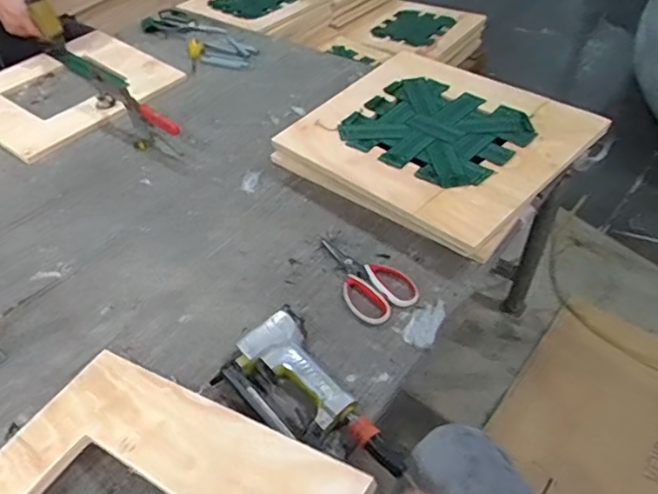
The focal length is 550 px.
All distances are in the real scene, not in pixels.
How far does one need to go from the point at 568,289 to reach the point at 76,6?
7.716ft

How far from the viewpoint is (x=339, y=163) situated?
0.919 m

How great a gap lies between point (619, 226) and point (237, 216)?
118.3 cm

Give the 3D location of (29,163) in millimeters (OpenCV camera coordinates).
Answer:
(-602, -169, 1070)

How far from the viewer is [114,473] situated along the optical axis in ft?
2.055

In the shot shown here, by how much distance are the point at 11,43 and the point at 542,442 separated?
1.667 m

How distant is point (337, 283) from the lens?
81.8 cm

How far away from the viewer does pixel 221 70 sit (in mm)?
1294

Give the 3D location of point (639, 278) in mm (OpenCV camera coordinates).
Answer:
(790, 81, 1430)

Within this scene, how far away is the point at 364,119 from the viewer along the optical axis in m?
1.008

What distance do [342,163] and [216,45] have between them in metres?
0.660

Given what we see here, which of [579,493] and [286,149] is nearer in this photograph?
[286,149]

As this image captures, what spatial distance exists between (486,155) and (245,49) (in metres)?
0.727

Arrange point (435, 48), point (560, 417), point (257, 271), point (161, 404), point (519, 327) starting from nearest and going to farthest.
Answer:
1. point (161, 404)
2. point (257, 271)
3. point (560, 417)
4. point (519, 327)
5. point (435, 48)

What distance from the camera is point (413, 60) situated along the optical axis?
1134mm

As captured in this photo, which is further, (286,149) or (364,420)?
(286,149)

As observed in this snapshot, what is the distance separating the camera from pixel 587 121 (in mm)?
976

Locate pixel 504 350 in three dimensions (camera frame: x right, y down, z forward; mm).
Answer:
(414, 244, 1312)

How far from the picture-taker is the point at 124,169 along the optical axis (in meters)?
1.043

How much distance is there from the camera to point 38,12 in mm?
1292

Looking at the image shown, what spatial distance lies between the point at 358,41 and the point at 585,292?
126.8 cm

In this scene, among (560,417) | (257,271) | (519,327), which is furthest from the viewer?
(519,327)

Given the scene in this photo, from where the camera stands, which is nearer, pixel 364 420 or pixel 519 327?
pixel 364 420
